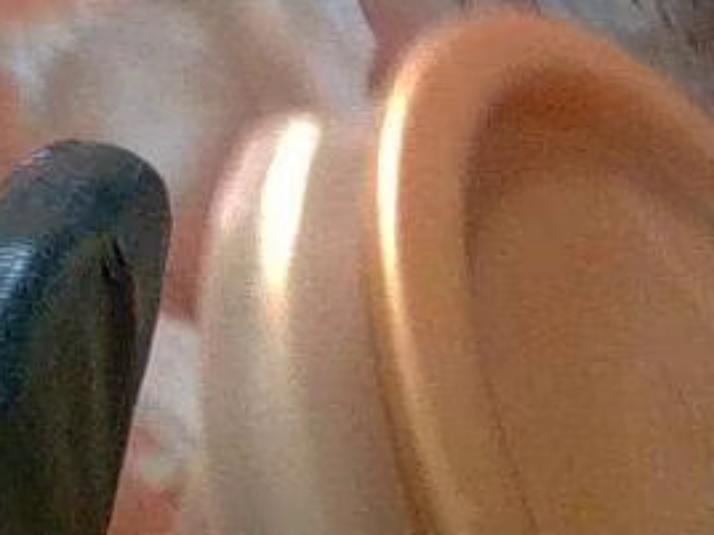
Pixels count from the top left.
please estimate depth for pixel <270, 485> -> ~4.1 in.
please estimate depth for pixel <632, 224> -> ~6.6 in.
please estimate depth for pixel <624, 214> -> ~6.6 in.
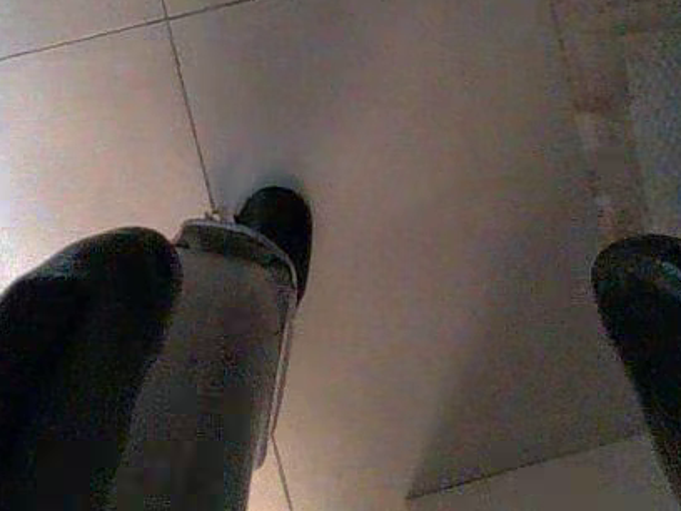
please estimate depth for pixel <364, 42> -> ~22.3 in.
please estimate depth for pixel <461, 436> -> ~24.7 in.
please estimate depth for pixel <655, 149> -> ~23.4 in.
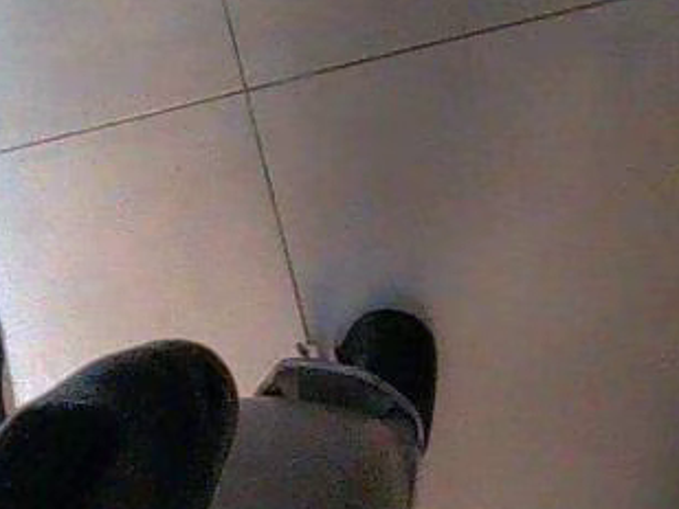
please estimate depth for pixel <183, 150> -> ~23.6 in.
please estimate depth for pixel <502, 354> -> ~23.0 in.
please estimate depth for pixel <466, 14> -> ~22.9 in.
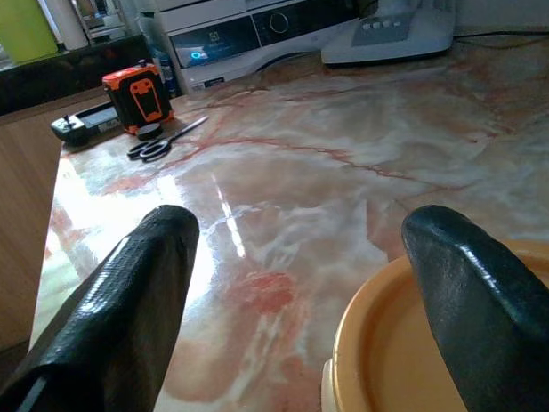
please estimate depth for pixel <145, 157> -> ~19.2 in.
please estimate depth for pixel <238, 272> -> ~10.5 in.
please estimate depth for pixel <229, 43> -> ~34.0 in.
